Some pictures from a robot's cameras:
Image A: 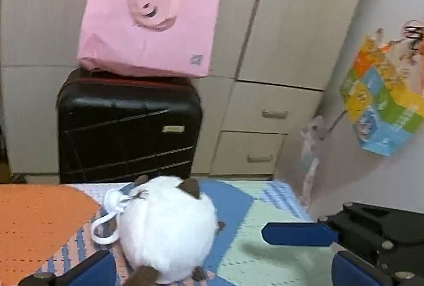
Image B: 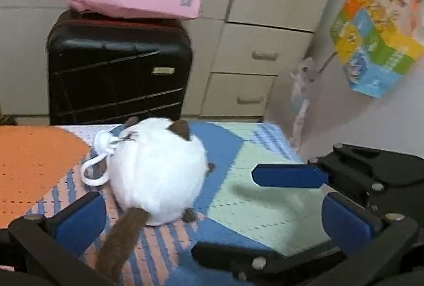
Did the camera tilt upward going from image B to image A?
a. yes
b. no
a. yes

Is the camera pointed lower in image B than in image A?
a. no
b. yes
b. yes

